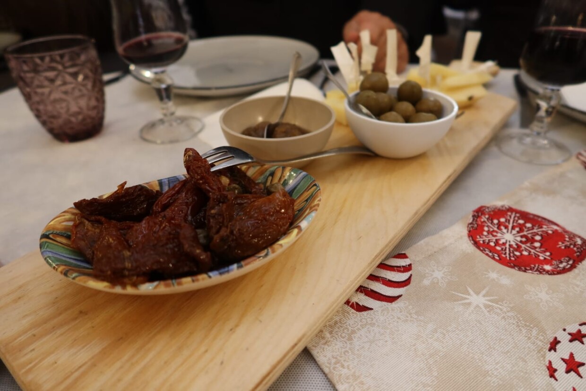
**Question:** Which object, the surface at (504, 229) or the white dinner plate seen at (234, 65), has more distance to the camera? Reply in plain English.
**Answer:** Comparing the surface at (504, 229) with the white dinner plate seen at (234, 65), the object at greater depth is the white dinner plate seen at (234, 65).

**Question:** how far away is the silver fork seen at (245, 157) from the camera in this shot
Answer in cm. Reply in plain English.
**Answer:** The distance from the camera to the silver fork seen at (245, 157) is 38.0 centimetres.

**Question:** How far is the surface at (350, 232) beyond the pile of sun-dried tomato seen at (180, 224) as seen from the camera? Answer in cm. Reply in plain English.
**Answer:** The depth gap between the pile of sun-dried tomato seen at (180, 224) and the farther surface at (350, 232) is 6.1 centimetres.

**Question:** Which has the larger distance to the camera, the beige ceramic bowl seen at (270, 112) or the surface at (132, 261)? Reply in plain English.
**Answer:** Comparing how far the beige ceramic bowl seen at (270, 112) and the surface at (132, 261) are from the camera, the farther is the beige ceramic bowl seen at (270, 112).

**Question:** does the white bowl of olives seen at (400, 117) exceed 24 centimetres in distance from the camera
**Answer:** Yep

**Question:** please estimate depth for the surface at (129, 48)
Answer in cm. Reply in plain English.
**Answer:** Relative to the camera, the surface at (129, 48) sits at a depth of 53.1 centimetres.

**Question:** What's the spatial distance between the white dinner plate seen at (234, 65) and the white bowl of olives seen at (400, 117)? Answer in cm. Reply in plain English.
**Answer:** The estimated distance from the white bowl of olives seen at (400, 117) to the white dinner plate seen at (234, 65) is 33.7 centimetres.

